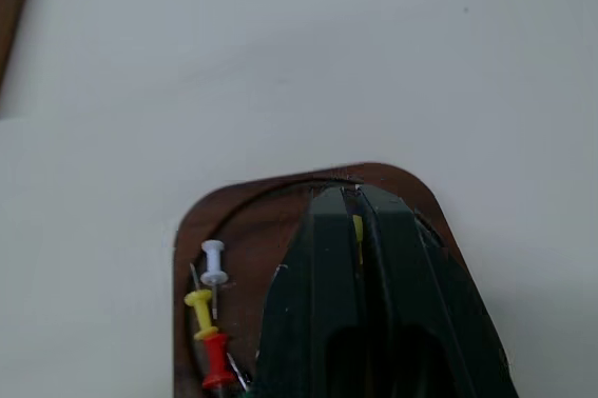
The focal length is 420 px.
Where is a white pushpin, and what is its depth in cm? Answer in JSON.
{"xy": [213, 263], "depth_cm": 12.7}
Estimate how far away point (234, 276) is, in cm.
12.7
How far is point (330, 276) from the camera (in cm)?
6.1
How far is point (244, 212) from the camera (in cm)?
13.9
